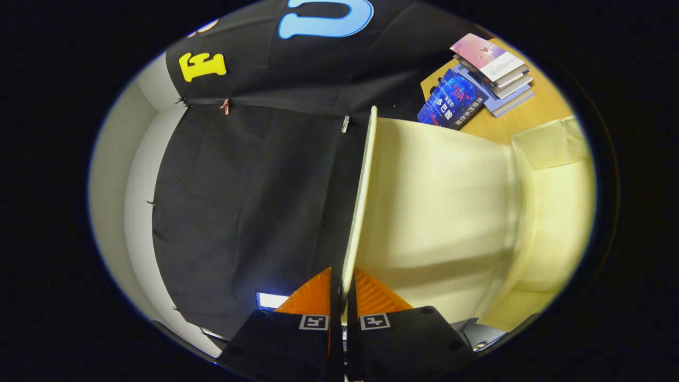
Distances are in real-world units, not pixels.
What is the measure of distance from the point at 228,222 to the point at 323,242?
1.575 feet

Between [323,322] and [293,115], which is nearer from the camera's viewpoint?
[323,322]

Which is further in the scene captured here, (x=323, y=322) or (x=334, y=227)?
(x=334, y=227)

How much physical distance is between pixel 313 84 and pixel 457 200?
2.850 ft

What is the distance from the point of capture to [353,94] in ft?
2.410

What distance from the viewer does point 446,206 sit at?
0.522 ft

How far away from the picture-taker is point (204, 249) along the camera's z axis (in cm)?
62.5

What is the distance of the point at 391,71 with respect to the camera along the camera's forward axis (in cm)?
56.0

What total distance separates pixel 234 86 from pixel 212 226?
846 millimetres

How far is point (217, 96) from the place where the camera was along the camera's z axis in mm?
639

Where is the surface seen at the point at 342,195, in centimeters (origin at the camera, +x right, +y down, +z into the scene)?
(-0.5, -1.3, 84.3)

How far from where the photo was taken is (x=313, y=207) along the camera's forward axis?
809 millimetres

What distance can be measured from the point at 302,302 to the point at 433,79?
83.2cm

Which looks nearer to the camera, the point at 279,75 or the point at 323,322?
the point at 323,322

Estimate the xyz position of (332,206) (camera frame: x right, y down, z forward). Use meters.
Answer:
(-0.054, 0.046, 0.829)

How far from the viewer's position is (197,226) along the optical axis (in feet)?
2.063

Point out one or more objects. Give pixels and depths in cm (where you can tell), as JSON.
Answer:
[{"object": "wooden tabletop", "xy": [536, 114]}, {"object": "blue booklet", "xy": [451, 101], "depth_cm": 33.8}, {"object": "white wall", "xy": [116, 175]}, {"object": "box", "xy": [557, 201]}]

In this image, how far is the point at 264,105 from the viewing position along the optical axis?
30.04 inches
